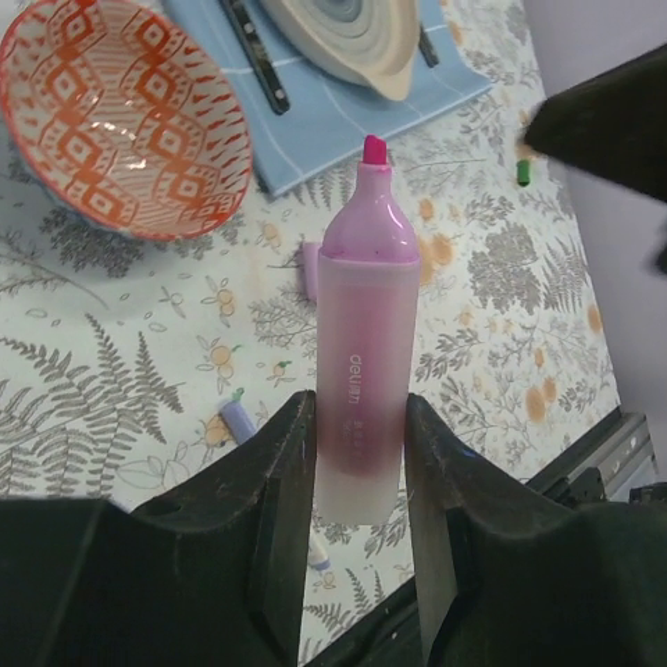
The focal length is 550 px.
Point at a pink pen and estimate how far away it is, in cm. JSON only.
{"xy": [370, 263], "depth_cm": 11.9}
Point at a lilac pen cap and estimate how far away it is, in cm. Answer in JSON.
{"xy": [306, 249], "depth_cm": 37.6}
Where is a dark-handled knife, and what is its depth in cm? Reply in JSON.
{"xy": [246, 27], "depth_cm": 36.4}
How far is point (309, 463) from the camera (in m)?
0.116
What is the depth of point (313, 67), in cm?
41.5
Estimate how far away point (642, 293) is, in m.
0.748
